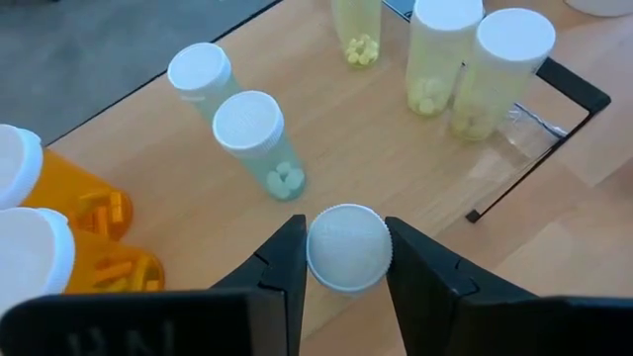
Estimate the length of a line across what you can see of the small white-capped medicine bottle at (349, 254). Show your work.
Physical size ≈ 2.7 cm
Edge pixels: (349, 204), (349, 292)
Size in the image = 292 − 204 = 88 px
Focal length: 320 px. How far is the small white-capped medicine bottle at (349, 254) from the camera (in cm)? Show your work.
Depth = focal length × physical size / size in the image = 320 × 2.7 / 88 = 9.8 cm
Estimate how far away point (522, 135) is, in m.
0.167
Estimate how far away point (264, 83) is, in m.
0.209
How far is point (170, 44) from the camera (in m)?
1.762
